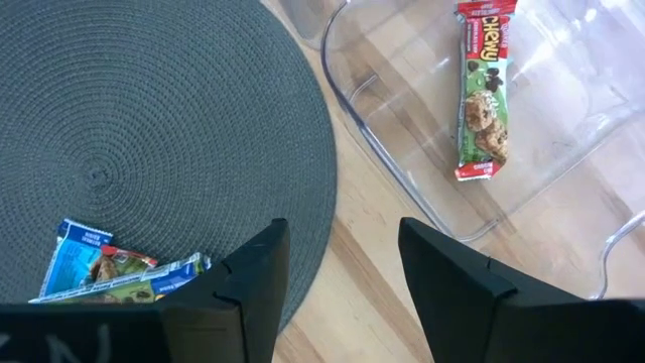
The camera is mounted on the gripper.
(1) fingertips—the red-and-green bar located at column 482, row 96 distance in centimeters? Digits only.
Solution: 17.1
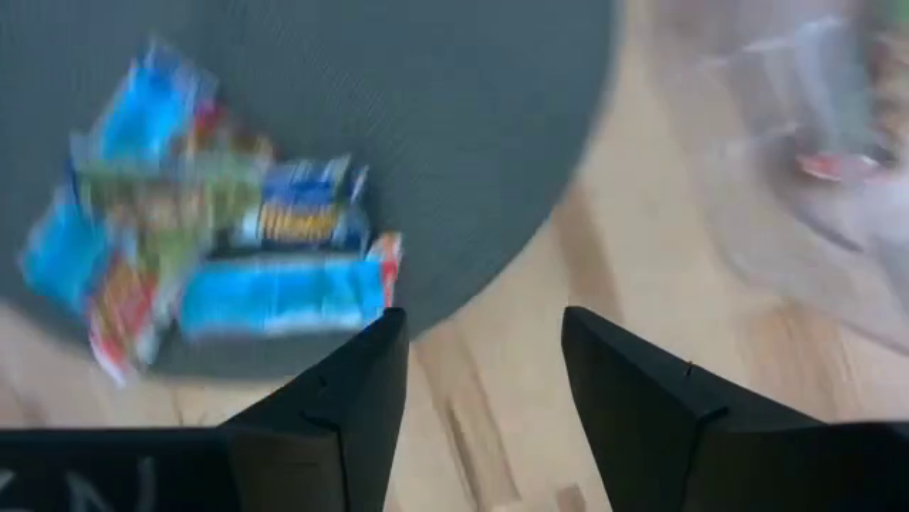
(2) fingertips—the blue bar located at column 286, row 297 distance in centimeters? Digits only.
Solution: 12.7
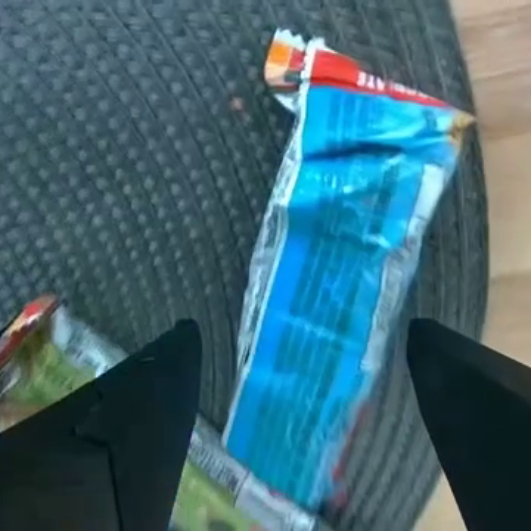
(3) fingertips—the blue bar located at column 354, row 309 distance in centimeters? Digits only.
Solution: 1.6
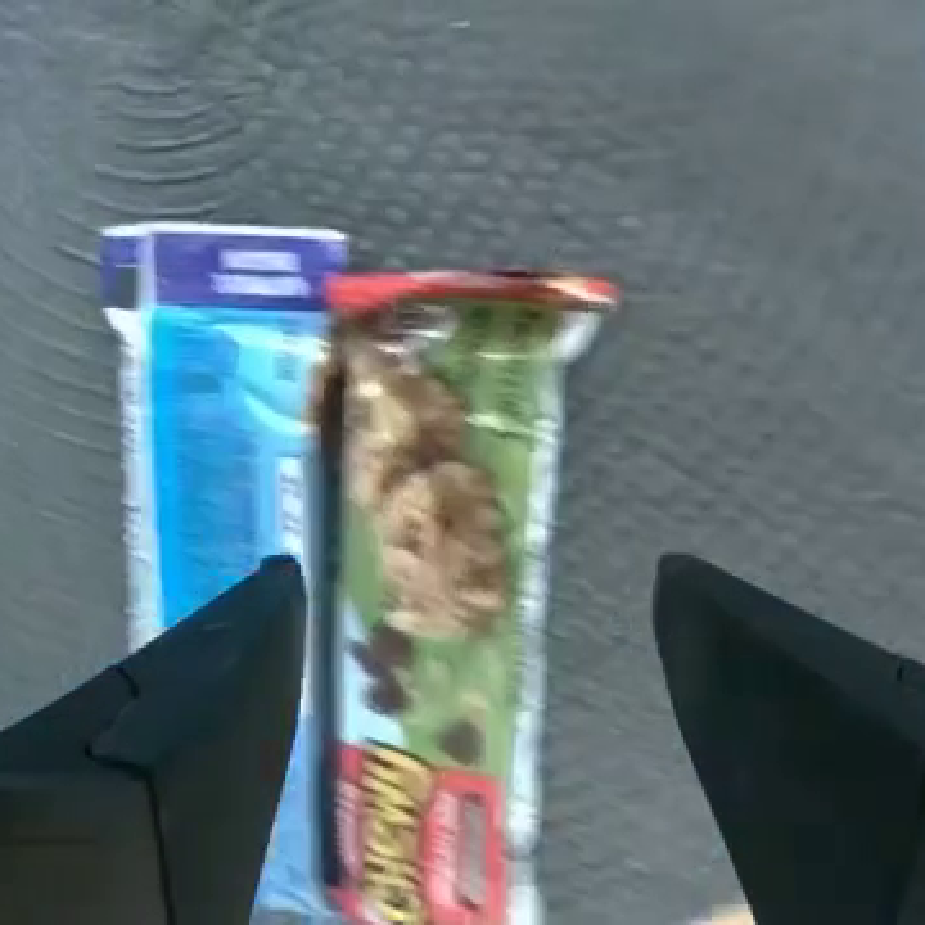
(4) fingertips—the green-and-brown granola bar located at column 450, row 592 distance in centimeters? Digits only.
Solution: 2.2
